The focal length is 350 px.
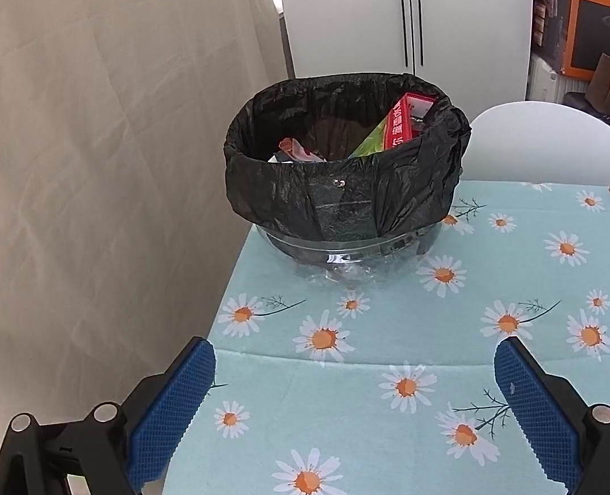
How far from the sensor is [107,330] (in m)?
0.468

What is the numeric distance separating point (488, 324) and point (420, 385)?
0.102 metres

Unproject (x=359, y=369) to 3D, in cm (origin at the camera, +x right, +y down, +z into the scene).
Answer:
(5.3, 12.3, 33.2)

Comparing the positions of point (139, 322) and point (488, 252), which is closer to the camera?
point (488, 252)

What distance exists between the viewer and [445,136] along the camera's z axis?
0.857 ft

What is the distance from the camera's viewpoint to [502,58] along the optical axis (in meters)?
1.080

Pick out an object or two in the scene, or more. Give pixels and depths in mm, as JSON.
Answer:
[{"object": "white chair", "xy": [551, 146], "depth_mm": 513}, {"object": "red-green packet", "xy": [393, 129], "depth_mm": 300}, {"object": "curtain", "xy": [70, 100], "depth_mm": 382}, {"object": "daisy tablecloth", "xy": [410, 411], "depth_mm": 289}, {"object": "black bag", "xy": [343, 191], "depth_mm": 271}]

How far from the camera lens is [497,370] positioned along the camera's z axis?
9.8 centimetres

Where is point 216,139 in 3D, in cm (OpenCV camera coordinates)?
(-21.9, -25.8, 79.5)

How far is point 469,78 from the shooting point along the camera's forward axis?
118.3cm

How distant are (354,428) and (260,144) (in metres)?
0.335

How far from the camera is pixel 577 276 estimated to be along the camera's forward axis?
333 millimetres

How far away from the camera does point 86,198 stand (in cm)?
43.3

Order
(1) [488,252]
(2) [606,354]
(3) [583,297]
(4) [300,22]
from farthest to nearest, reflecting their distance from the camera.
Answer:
(4) [300,22] → (1) [488,252] → (3) [583,297] → (2) [606,354]

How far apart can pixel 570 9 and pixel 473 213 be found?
955mm

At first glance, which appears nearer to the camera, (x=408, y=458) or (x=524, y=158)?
(x=408, y=458)

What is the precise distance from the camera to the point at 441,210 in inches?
11.25

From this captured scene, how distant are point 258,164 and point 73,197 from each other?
0.315m
